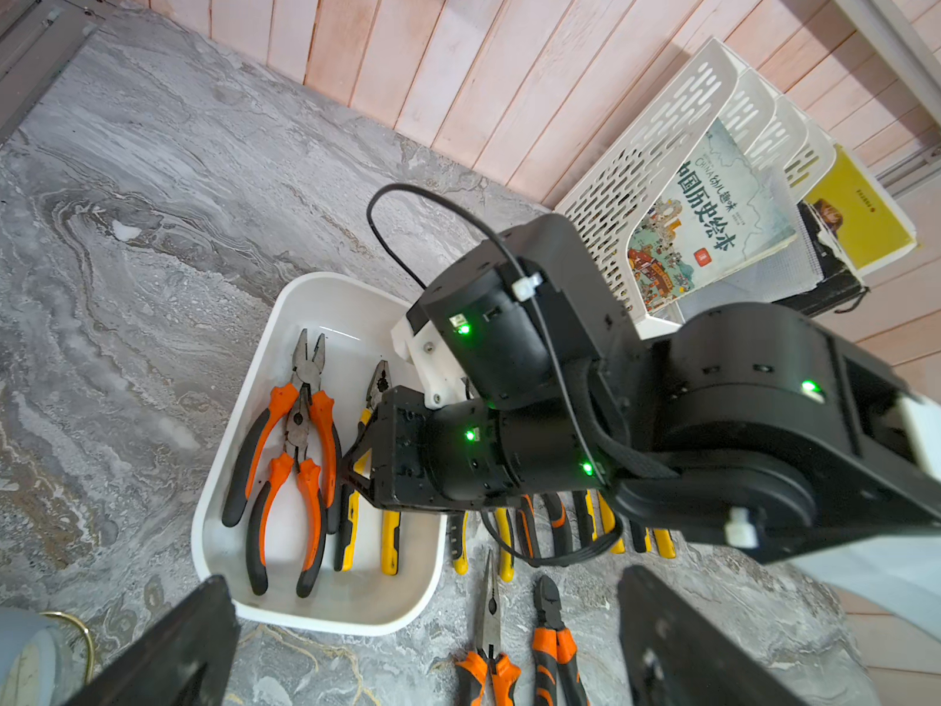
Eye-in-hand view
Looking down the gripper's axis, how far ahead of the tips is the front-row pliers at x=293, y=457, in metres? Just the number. 0.189
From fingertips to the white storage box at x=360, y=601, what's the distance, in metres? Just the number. 0.238
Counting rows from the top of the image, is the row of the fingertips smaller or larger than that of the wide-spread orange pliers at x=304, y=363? larger
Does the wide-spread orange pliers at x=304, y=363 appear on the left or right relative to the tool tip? left
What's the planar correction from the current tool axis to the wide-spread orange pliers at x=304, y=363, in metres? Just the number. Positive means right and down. (-0.111, 0.078)
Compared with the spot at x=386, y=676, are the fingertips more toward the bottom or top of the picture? top
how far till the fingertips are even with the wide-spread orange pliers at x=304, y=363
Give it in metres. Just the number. 0.261
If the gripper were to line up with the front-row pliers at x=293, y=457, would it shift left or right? left
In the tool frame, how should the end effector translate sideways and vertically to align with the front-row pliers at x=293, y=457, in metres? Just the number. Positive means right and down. (-0.107, 0.120)
